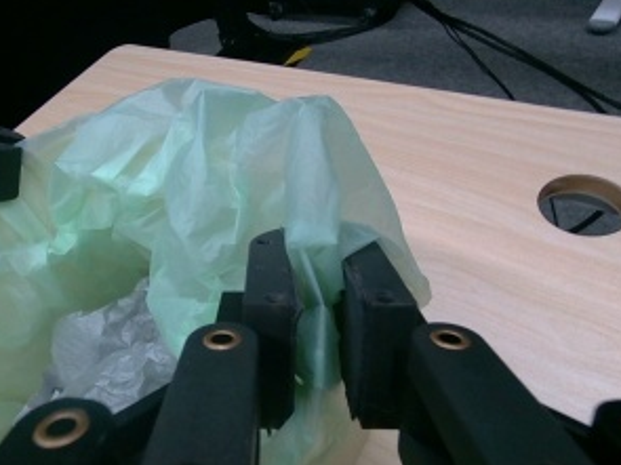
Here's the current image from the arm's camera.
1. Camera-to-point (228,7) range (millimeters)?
The distance between the lens and point (228,7) is 1585 millimeters.
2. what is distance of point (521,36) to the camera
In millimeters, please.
Relative to the camera, point (521,36) sits at a depth of 1464 millimeters.
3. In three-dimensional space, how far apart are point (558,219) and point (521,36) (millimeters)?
Going straight from point (558,219) to point (521,36) covers 1397 millimeters.
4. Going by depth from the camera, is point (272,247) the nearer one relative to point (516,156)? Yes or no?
Yes
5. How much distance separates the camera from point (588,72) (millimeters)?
Point (588,72) sits 1306 millimeters from the camera.
